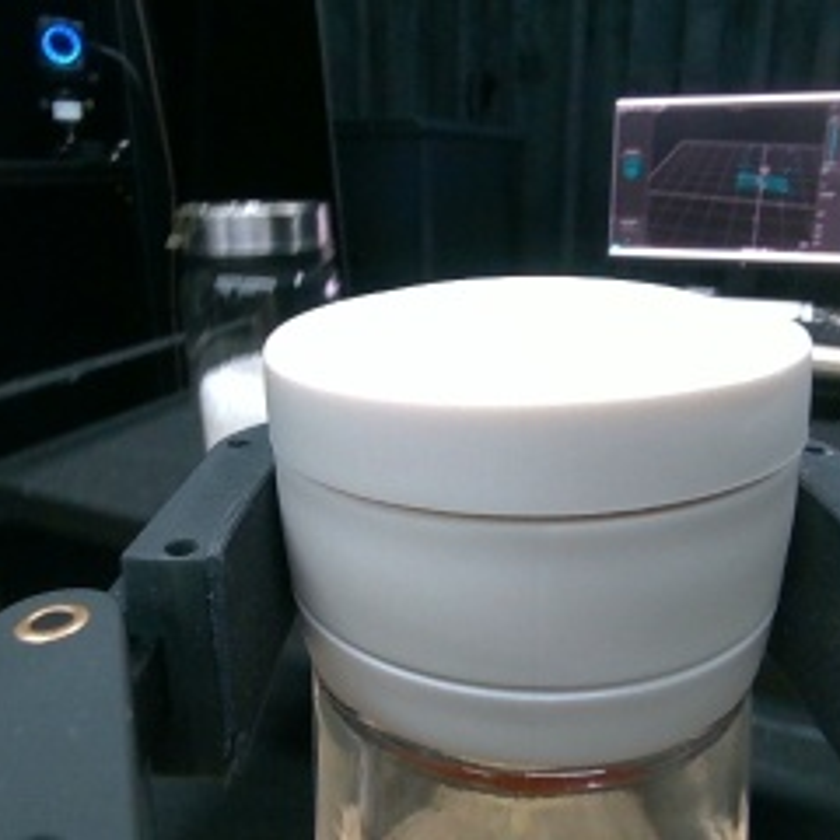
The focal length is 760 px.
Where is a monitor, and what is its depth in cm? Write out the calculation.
Location: (764, 180)
Edge pixels: (766, 96), (766, 260)
Size in pixels = 260 − 96 = 164 px
Actual size ≈ 37.8 cm
Distance = focal length × actual size ÷ size in pixels = 760 × 37.8 ÷ 164 = 175.2 cm
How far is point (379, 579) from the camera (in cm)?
7.0
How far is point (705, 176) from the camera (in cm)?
185.5
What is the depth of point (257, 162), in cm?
140.5
